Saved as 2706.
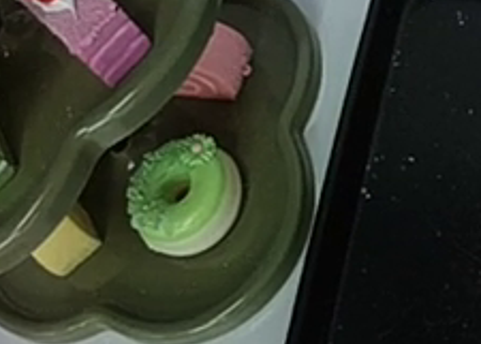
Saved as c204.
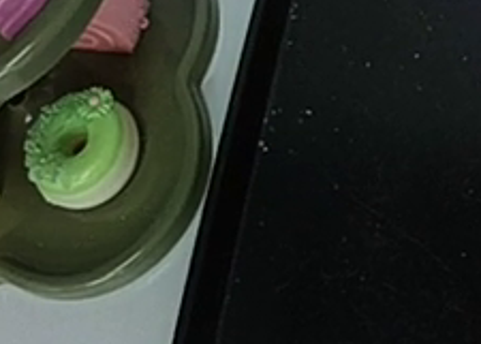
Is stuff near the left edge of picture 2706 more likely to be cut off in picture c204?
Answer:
Yes.
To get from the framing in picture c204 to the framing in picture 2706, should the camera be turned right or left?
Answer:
Left.
